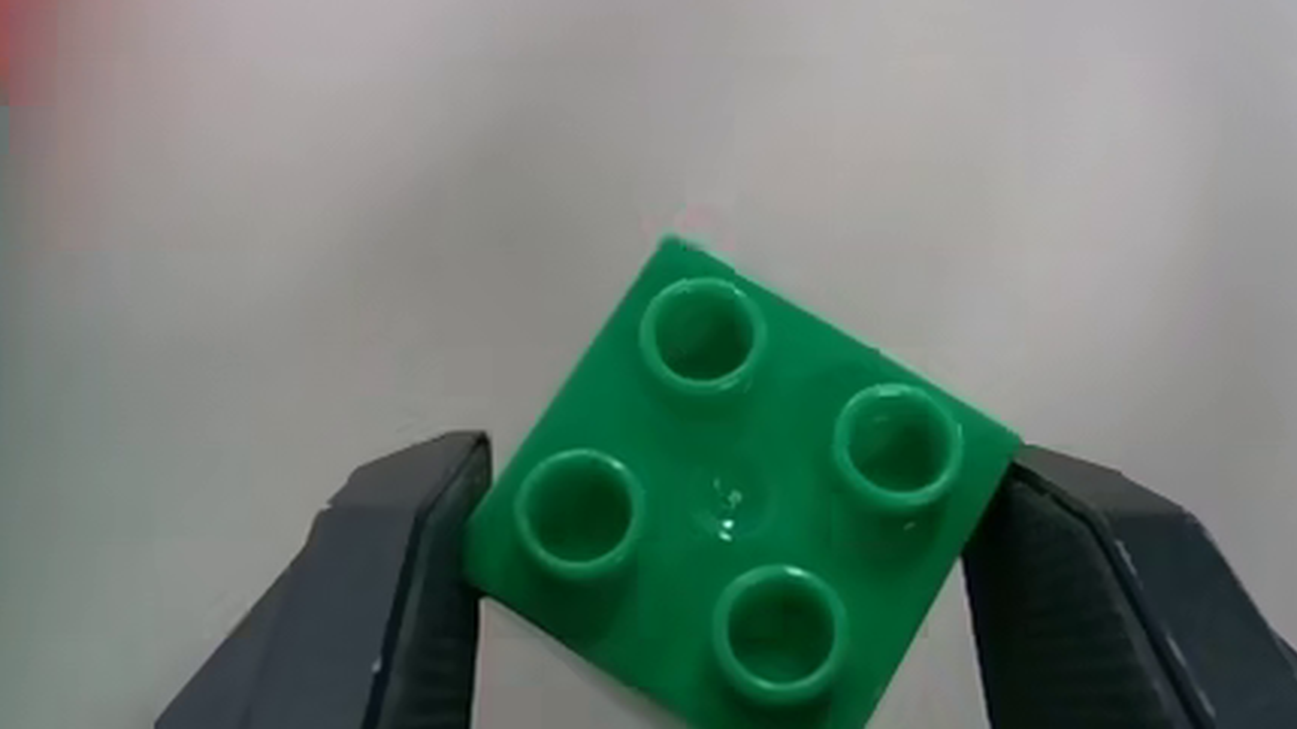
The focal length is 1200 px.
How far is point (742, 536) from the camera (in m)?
0.087
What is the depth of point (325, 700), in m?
0.066
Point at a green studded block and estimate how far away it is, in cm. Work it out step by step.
Position in the image: (745, 530)
Opposite edges: (542, 418), (914, 637)
Size in the image = √((914 - 542)² + (637 - 418)²) = 432 px
True size ≈ 3.2 cm
Depth = focal length · true size / size in the image = 1200 · 3.2 / 432 = 8.9 cm
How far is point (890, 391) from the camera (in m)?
0.090
